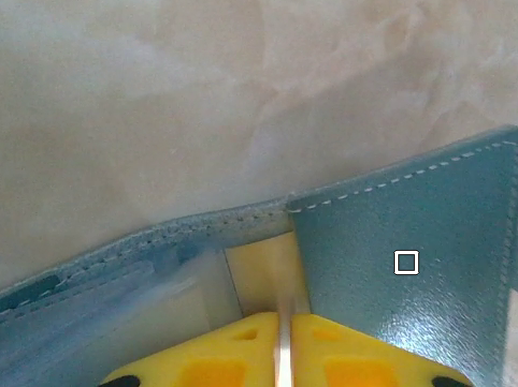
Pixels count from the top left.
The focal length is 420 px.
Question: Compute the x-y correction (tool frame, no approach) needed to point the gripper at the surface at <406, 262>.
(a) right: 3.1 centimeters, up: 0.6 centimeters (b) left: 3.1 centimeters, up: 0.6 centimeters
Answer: a

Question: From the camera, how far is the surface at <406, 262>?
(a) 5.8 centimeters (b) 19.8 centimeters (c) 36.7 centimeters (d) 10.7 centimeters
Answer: d

